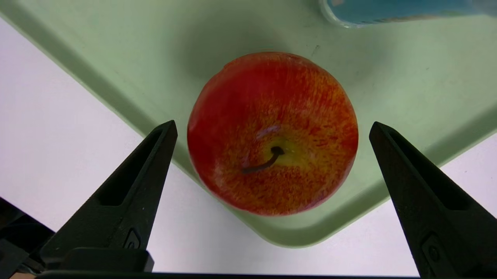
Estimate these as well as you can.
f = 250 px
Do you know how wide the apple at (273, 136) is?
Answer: roughly 7.1 cm
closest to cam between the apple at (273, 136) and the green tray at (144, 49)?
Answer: the apple
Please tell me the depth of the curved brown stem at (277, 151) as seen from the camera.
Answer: roughly 10.4 cm
